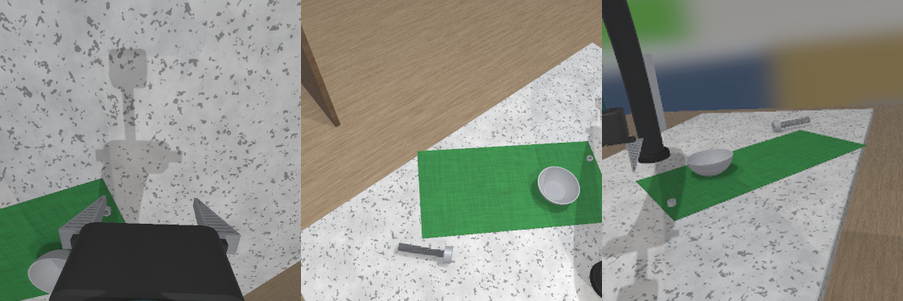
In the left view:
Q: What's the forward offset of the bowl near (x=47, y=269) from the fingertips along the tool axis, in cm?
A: Roughly 11 centimetres.
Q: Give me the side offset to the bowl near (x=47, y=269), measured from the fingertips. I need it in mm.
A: 214 millimetres to the left, more or less.
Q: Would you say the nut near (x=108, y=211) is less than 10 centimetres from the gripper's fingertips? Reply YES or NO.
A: NO
